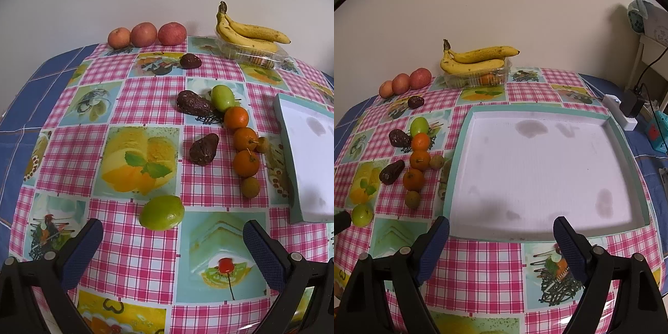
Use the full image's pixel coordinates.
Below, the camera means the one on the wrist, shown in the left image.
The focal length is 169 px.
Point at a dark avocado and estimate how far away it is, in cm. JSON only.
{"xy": [203, 150], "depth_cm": 19.9}
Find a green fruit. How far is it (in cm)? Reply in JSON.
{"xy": [162, 212], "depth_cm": 16.8}
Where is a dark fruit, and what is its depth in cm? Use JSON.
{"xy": [190, 60], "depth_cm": 28.0}
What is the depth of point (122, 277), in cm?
16.2
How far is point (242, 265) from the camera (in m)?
0.165
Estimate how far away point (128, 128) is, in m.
0.251
